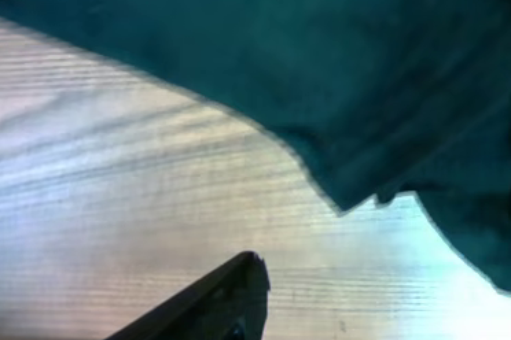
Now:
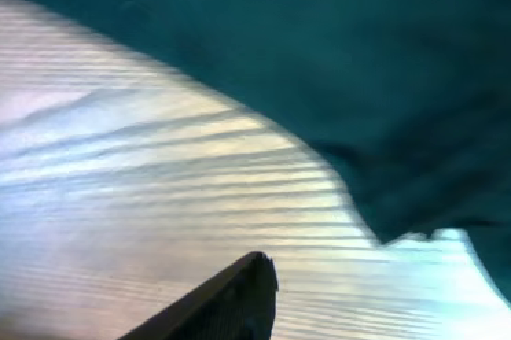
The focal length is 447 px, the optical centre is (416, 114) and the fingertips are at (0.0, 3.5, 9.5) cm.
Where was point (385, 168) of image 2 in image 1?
[341, 143]
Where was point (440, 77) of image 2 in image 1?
[378, 58]
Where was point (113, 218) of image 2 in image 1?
[92, 215]
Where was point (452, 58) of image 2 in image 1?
[387, 40]
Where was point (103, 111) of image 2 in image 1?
[74, 112]
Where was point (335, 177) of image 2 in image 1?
[296, 156]
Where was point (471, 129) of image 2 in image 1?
[410, 102]
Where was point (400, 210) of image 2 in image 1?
[355, 181]
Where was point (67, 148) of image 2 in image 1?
[42, 151]
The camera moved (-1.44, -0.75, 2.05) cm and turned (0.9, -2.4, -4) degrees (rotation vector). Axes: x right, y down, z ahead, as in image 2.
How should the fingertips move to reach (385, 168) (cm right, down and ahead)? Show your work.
In image 1: (341, 143)
Lens distortion: small
Corrected for the turn = (341, 143) rotated by (-0.9, 2.4, 4) degrees = (358, 145)
Disparity in x = 358 - 385 = -27 px
Pixels from centre = 358 - 416 = -58 px
Depth = (focal length · move right - pixels from centre · move ahead) / disparity = (447 · (-1.44) - (-58) · 2.05) / (-27) = (-643.68 - (-118.9)) / (-27) = -524.78 / (-27) = 19.4 cm
Right of the camera = (x - centre x) · depth / focal length = (385 - 416) · 19.4 / 447 = -1.3 cm
Down from the camera = (y - centre y) · depth / focal length = (168 - 114) · 19.4 / 447 = 2.3 cm
From the fingertips = (right, down, depth) - fingertips = (-1.3, 2.3, 19.4) - (0.0, 3.5, 9.5) = (-1.3, -1.2, 9.9) cm
Between the fingers? no
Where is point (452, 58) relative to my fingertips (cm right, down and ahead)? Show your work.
In image 1: (387, 40)
Lens distortion: small
Corrected for the turn = (387, 40) rotated by (-0.9, 2.4, 4) degrees = (411, 46)
Disparity in x = 411 - 452 = -41 px
Pixels from centre = 411 - 416 = -5 px
Depth = (focal length · move right - pixels from centre · move ahead) / disparity = (447 · (-1.44) - (-5) · 2.05) / (-41) = (-643.68 - (-10.25)) / (-41) = -633.43 / (-41) = 15.4 cm
Right of the camera = (x - centre x) · depth / focal length = (452 - 416) · 15.4 / 447 = 1.2 cm
Down from the camera = (y - centre y) · depth / focal length = (58 - 114) · 15.4 / 447 = -1.9 cm
From the fingertips = (right, down, depth) - fingertips = (1.2, -1.9, 15.4) - (0.0, 3.5, 9.5) = (1.2, -5.4, 5.9) cm
Between the fingers? no
